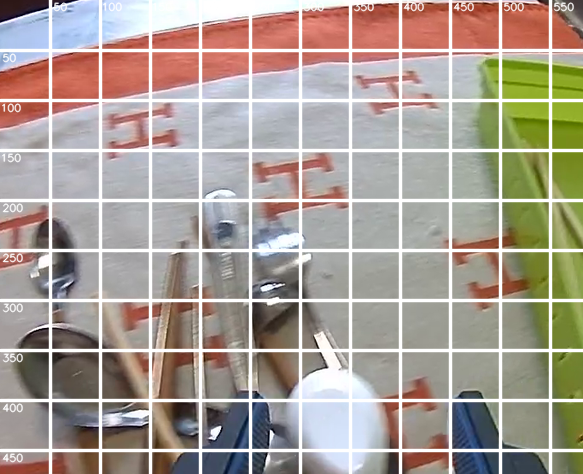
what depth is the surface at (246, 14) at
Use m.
about 0.412 meters

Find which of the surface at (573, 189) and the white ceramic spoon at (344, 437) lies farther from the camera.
the surface at (573, 189)

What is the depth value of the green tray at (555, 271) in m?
about 0.220 meters

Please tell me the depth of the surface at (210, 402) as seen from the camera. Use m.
about 0.228 meters

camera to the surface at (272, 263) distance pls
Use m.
about 0.251 meters

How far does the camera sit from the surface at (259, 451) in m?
about 0.106 meters

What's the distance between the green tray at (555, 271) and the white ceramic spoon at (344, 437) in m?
about 0.122 meters

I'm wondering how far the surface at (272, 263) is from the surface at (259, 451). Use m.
about 0.149 meters

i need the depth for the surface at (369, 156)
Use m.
about 0.312 meters

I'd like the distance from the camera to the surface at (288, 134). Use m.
about 0.324 meters

